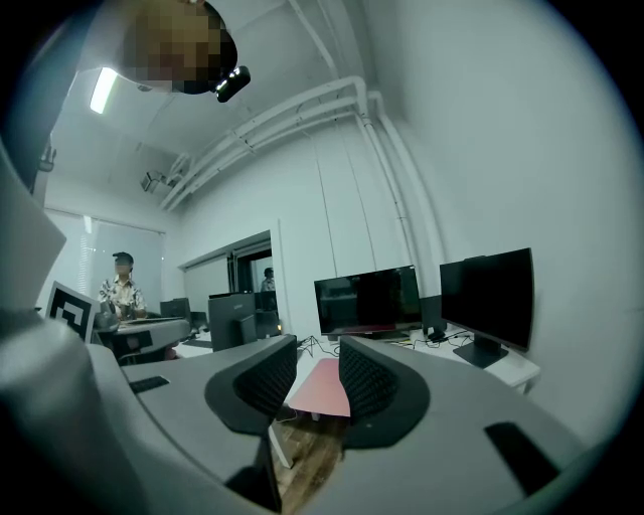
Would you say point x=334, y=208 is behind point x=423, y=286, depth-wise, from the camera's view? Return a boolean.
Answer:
True
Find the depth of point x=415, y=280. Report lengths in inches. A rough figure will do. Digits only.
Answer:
30
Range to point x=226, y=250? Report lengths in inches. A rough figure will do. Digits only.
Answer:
70
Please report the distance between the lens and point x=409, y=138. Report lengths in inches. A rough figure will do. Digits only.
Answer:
42
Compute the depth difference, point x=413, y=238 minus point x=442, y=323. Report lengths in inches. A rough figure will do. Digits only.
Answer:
9
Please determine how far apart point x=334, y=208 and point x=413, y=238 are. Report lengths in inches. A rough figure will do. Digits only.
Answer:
26
